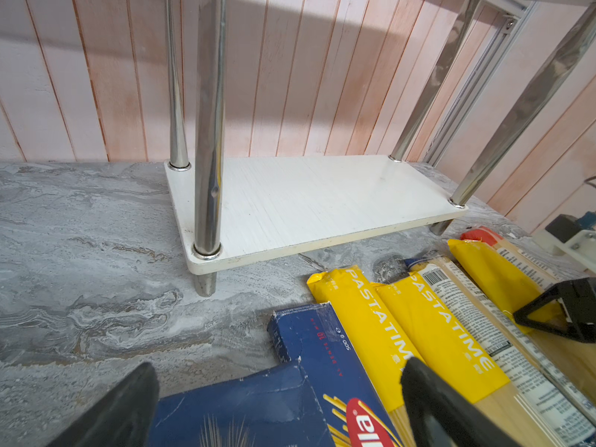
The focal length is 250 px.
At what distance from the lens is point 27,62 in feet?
1.099

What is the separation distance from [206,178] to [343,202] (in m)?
0.240

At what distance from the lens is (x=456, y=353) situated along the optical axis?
0.946 ft

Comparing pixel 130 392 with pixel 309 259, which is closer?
pixel 130 392

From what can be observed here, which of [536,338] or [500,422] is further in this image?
[536,338]

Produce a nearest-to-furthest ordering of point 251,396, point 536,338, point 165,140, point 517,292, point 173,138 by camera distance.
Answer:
point 251,396 → point 173,138 → point 536,338 → point 517,292 → point 165,140

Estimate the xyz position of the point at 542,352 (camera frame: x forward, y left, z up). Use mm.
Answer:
(334, -304, -151)

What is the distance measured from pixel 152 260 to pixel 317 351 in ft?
0.723

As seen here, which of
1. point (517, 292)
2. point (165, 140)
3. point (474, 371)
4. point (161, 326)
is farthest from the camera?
point (165, 140)

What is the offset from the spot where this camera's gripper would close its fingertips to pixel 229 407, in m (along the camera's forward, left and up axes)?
(0.062, 0.036, -0.057)

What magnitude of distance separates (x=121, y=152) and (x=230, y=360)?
42.5 cm

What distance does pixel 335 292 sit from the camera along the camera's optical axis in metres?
0.304

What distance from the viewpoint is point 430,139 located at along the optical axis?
842 mm

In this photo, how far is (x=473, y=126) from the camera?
0.779 m

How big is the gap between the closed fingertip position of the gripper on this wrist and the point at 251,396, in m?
0.091

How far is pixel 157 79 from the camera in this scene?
0.420m

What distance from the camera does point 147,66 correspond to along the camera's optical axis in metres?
0.404

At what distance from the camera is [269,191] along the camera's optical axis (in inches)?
14.09

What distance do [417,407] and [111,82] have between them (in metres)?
0.537

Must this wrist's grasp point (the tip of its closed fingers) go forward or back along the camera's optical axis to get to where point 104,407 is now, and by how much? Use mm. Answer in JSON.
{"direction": "back", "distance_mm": 27}

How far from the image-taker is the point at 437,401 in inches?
3.01

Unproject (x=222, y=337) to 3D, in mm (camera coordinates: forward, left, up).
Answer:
(254, 81, -112)

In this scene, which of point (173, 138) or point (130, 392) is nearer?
point (130, 392)

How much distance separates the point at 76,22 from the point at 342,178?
451 millimetres

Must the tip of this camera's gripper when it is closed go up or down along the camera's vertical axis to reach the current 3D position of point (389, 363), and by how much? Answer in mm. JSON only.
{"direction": "down", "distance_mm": 78}

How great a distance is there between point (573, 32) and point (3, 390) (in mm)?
682

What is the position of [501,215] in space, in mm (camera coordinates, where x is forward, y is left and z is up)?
(745, -563, 20)
